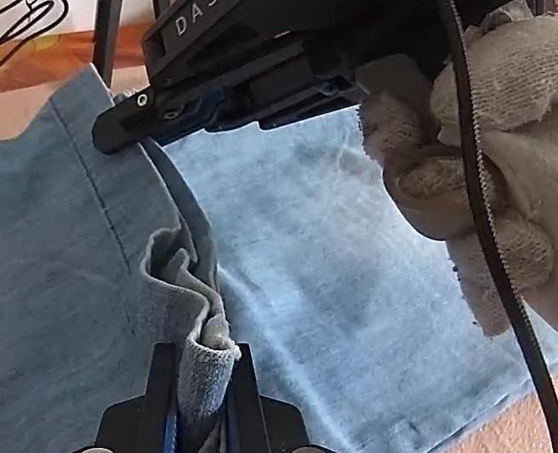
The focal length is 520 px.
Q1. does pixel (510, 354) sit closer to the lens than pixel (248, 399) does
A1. No

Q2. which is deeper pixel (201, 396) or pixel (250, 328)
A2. Pixel (250, 328)

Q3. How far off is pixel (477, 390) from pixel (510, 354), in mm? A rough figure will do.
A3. About 33 millimetres

